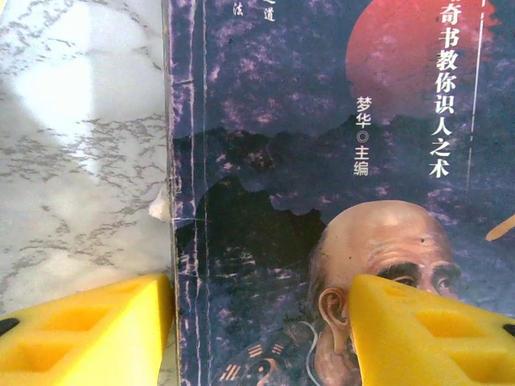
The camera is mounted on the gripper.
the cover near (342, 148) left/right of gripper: right
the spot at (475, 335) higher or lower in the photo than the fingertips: lower
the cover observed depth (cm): 8.6
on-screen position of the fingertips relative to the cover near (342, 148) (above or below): below
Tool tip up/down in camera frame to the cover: up
